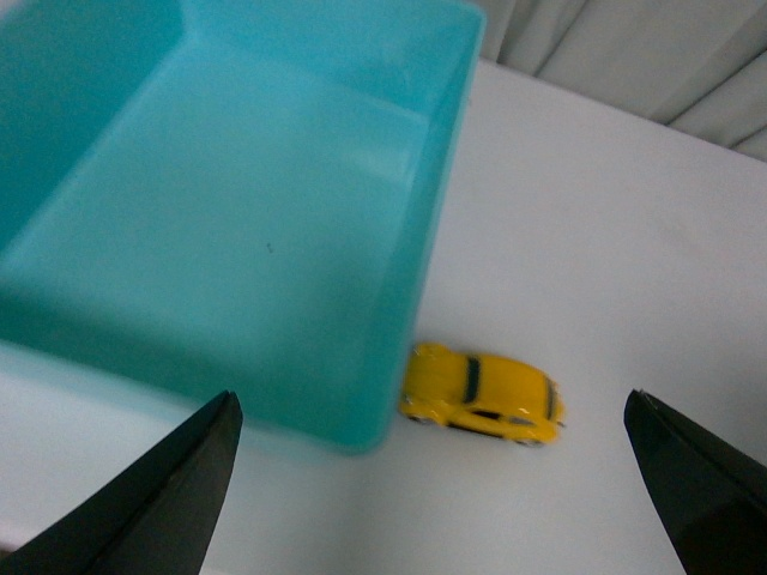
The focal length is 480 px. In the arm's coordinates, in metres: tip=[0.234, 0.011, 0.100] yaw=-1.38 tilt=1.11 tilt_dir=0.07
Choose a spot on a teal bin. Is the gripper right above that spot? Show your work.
Teal bin: at (224, 168)
Going straight down, the gripper lands at: (311, 517)
Error right in the image ~ -0.089 m
Error up in the image ~ 0.239 m
Image right, in the arm's axes = (cos(yaw), sin(yaw)) = (cos(-1.38), sin(-1.38)) = (0.190, -0.982)
Image up, in the arm's axes = (-sin(yaw), cos(yaw)) = (0.982, 0.190)
Move = error right * image right + error up * image up = -0.089 * (0.190, -0.982) + 0.239 * (0.982, 0.190) = (0.218, 0.133) m
Target = tip + move = (0.234, 0.011) + (0.218, 0.133) = (0.452, 0.144) m
Distance to move = sqrt(0.218**2 + 0.133**2) = 0.255 m
Lined up (within 0.02 m)? 0.255 >= 0.02, so no
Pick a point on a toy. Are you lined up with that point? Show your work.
Toy: at (483, 394)
Going straight down, the gripper lands at: (311, 517)
Error right in the image ~ 0.089 m
Error up in the image ~ 0.064 m
Image right, in the arm's axes = (cos(yaw), sin(yaw)) = (cos(-1.38), sin(-1.38)) = (0.190, -0.982)
Image up, in the arm's axes = (-sin(yaw), cos(yaw)) = (0.982, 0.190)
Move = error right * image right + error up * image up = 0.089 * (0.190, -0.982) + 0.064 * (0.982, 0.190) = (0.080, -0.075) m
Target = tip + move = (0.234, 0.011) + (0.080, -0.075) = (0.314, -0.064) m
Distance to move = sqrt(0.080**2 + (-0.075)**2) = 0.110 m
Lined up (within 0.02 m)? 0.110 >= 0.02, so no
